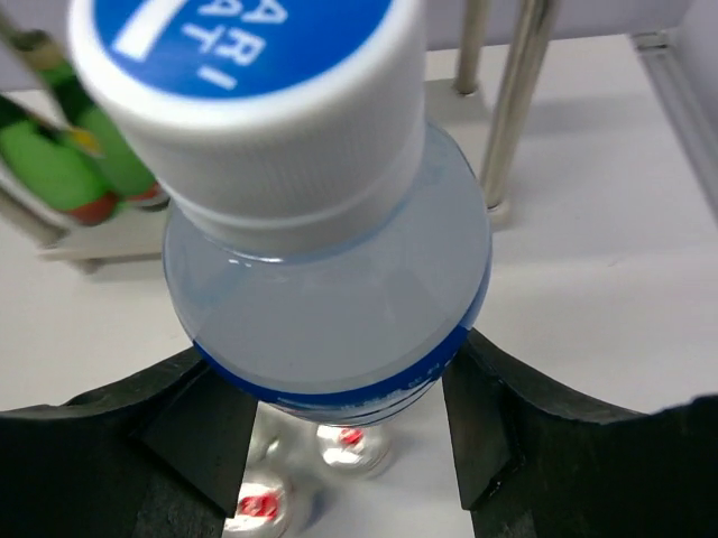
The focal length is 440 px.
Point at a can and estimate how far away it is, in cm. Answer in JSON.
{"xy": [352, 453], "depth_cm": 28.5}
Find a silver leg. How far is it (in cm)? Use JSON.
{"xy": [536, 19], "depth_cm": 26.3}
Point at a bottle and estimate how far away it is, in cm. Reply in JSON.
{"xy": [56, 173], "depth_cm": 40.4}
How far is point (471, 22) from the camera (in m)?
0.434
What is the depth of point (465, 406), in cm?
10.6
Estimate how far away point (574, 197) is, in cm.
51.2
